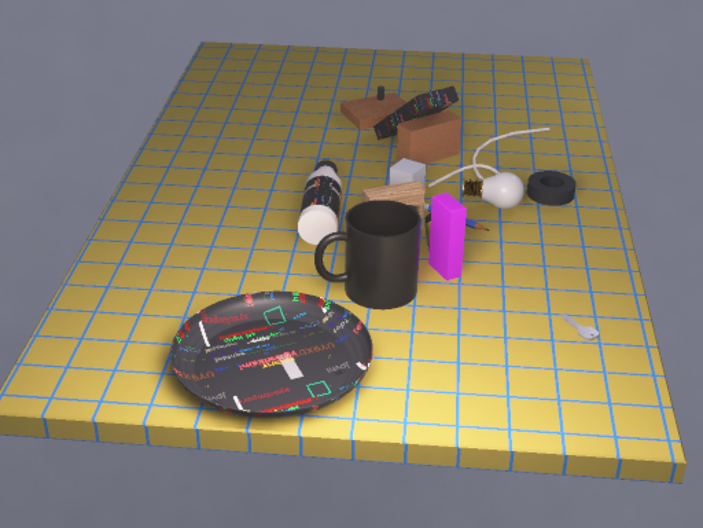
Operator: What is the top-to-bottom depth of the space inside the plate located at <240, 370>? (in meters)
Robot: 0.021
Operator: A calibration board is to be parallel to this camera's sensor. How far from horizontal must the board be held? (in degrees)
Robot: 58
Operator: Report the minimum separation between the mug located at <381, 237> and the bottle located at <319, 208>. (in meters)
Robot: 0.067
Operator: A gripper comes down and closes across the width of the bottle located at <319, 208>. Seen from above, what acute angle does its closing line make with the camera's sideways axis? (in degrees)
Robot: 3
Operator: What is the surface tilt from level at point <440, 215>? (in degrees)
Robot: 89
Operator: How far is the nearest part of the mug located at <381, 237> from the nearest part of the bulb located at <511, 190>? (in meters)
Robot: 0.180
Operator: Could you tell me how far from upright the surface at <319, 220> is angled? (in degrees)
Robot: 0
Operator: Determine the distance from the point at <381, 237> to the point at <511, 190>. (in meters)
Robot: 0.285
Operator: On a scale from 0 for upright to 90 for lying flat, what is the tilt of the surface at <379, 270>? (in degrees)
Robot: 0
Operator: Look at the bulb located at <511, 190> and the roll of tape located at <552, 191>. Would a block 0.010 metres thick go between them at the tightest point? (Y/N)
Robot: Y.
